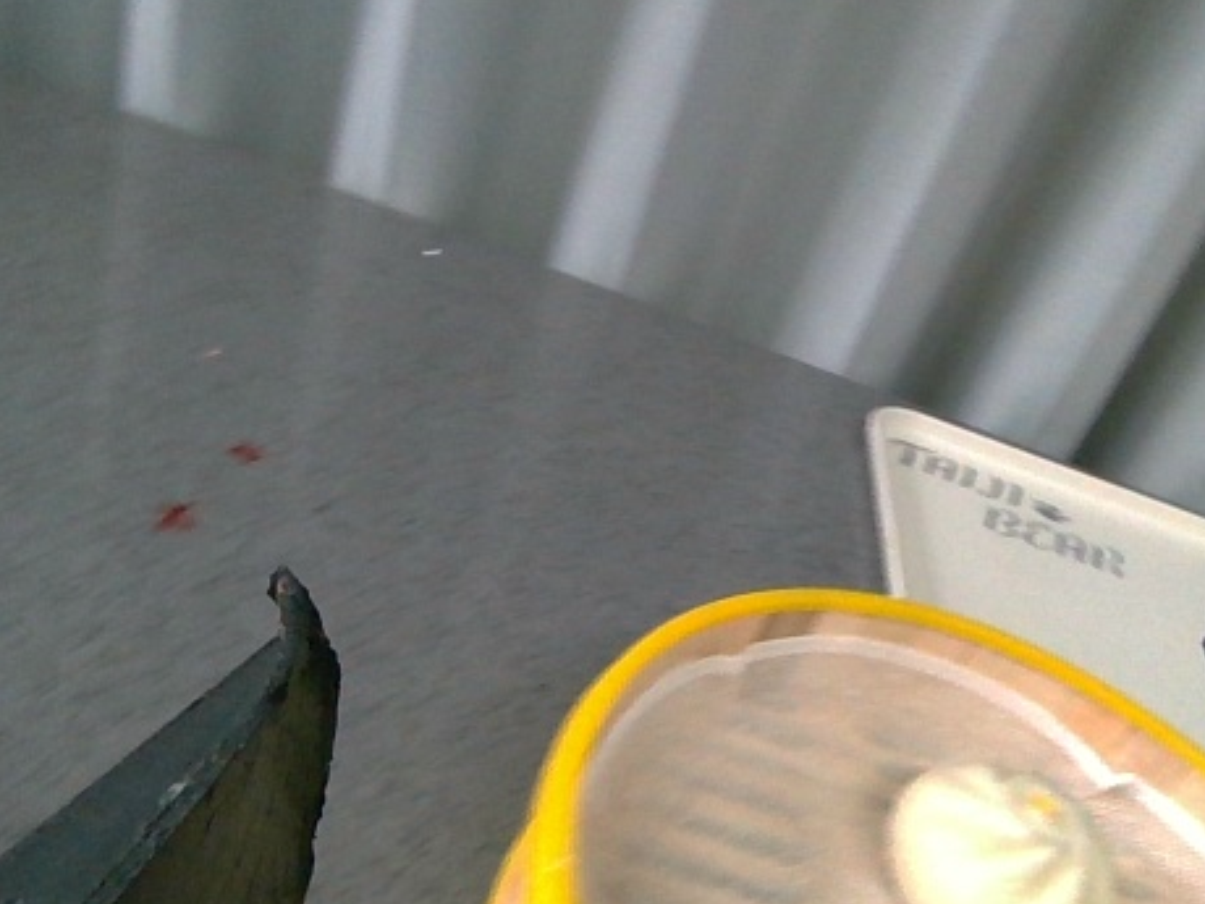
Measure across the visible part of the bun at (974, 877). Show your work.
True size ≈ 5.5 cm
Opposite edges: (894, 877), (1114, 877)
Apparent size = 1114 - 894 = 220 px
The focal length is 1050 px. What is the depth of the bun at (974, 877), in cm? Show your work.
Depth = focal length · true size / apparent size = 1050 · 5.5 / 220 = 26.2 cm
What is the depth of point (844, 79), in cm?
60.0
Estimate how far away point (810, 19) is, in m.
0.585
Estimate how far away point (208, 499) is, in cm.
35.7
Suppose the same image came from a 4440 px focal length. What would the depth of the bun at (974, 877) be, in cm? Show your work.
Depth = focal length · true size / apparent size = 4440 · 5.5 / 220 = 111.0 cm
